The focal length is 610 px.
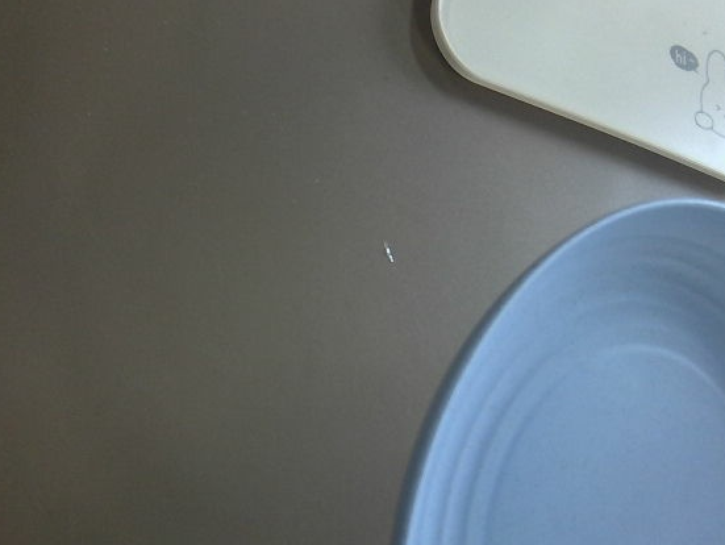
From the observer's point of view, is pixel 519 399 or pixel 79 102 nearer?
pixel 519 399

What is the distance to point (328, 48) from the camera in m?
0.309

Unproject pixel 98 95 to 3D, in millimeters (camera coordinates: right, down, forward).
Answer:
(-113, -76, 260)

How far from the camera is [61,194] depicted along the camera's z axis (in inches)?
9.83

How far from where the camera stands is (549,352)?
0.189 metres

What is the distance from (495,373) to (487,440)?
0.067ft

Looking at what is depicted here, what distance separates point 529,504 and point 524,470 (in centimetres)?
1.1

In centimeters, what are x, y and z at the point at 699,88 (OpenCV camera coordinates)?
(23.2, -12.6, 43.0)

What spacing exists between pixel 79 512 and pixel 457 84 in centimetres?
27.9

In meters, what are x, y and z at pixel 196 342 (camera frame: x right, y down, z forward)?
(-0.073, 0.031, 0.267)

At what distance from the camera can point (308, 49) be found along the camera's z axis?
30.5 cm

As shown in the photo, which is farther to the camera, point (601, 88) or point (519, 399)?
point (601, 88)

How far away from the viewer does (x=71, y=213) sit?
0.822ft

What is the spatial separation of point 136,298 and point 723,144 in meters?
0.402

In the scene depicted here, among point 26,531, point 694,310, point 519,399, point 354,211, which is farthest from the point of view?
point 354,211

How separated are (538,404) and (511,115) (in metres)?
0.214

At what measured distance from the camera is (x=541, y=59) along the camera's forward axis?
0.365 metres

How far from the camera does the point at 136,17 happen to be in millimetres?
270

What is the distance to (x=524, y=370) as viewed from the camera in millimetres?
185

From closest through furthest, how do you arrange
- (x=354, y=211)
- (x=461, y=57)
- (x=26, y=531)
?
1. (x=26, y=531)
2. (x=354, y=211)
3. (x=461, y=57)

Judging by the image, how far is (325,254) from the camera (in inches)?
11.72

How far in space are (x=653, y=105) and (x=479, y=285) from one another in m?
0.185
